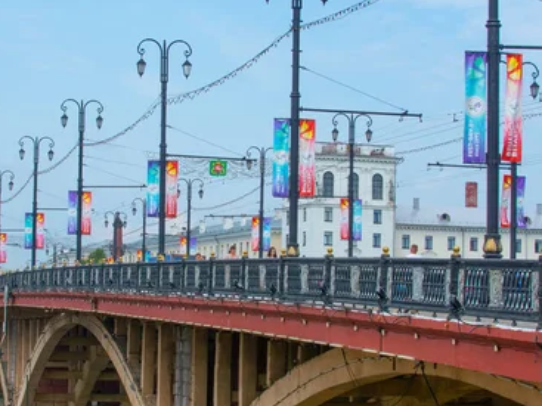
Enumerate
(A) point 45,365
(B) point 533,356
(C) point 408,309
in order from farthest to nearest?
(A) point 45,365 → (C) point 408,309 → (B) point 533,356

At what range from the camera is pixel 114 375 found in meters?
52.7

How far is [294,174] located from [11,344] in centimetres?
3313

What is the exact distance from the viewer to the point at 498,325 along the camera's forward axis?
13911mm

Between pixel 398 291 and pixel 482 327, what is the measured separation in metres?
3.72

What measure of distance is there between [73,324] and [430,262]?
28.4m

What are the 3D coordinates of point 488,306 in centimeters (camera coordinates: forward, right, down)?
(1472, 229, 109)

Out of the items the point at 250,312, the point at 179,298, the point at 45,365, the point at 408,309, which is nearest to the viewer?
the point at 408,309

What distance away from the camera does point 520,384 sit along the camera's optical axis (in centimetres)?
1442

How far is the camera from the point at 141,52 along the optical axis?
4046 centimetres

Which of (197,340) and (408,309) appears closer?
(408,309)

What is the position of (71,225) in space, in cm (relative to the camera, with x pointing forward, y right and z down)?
(6204, -890, 99)

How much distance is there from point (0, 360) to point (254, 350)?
34.1 m

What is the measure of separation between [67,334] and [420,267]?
114ft

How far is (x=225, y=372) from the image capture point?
1107 inches

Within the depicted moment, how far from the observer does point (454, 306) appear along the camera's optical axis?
50.3 ft

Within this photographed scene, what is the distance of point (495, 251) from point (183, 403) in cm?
1560

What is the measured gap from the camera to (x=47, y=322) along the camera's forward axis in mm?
48838

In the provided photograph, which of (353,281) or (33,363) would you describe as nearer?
(353,281)

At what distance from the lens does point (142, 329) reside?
35.5 metres

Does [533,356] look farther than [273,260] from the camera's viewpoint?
No

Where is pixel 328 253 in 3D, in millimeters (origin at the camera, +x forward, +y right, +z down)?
(20853, 863, 752)

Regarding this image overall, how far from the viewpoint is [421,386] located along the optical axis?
22.6 meters
